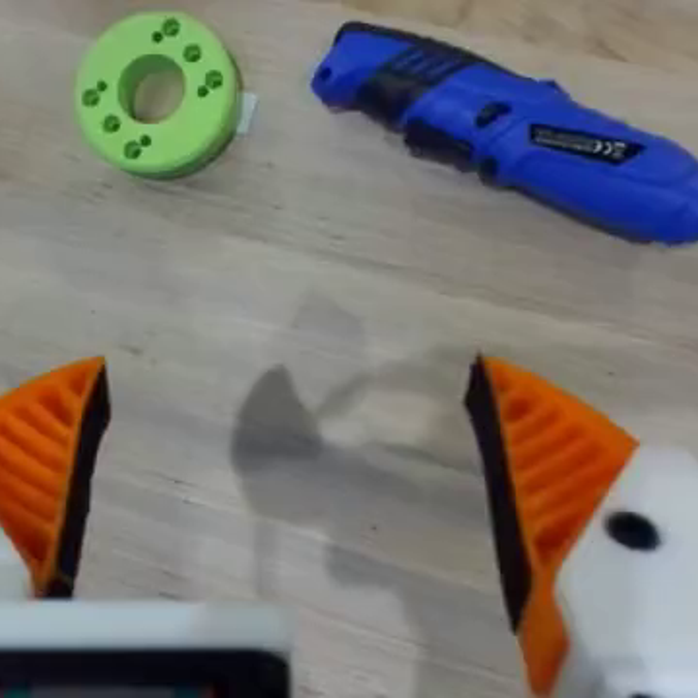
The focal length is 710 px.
The width across the green disc works out to 8.8 cm.
The camera sees the blue screwdriver at a depth of 33.3 cm.
The scene depth at the green disc is 37.8 cm.
A string stretched from the green disc at (161, 148) to the blue screwdriver at (489, 119) would measure 16.7 cm.
